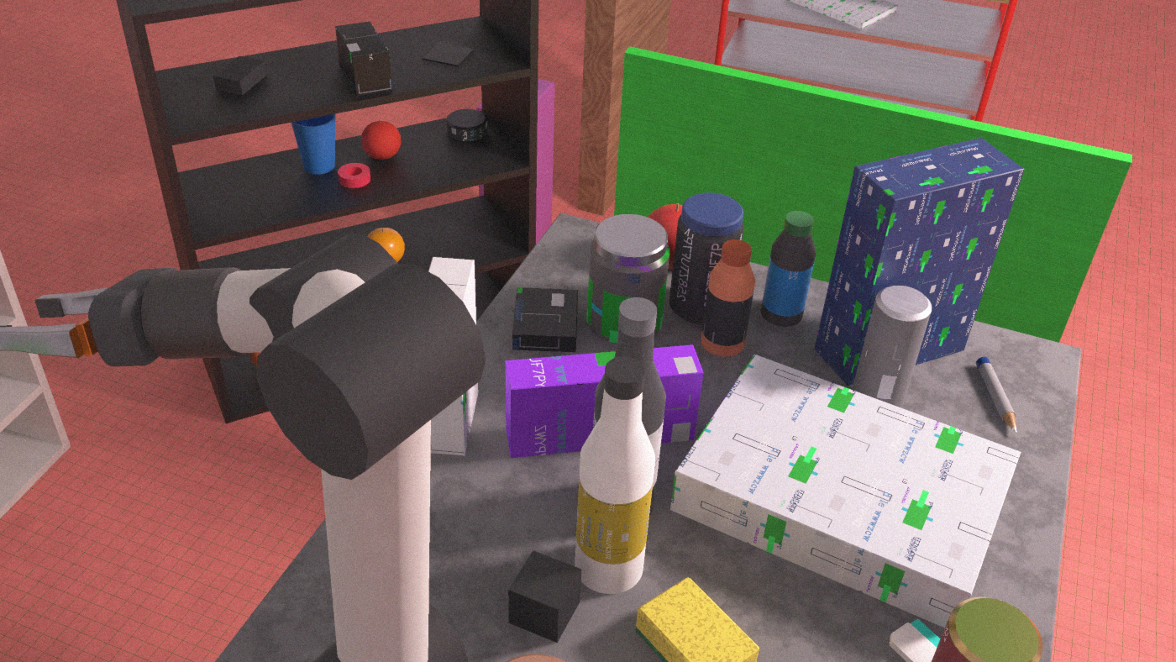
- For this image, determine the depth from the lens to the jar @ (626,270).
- 1.153 m.
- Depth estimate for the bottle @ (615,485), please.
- 0.882 m.
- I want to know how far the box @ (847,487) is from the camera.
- 1.004 m.
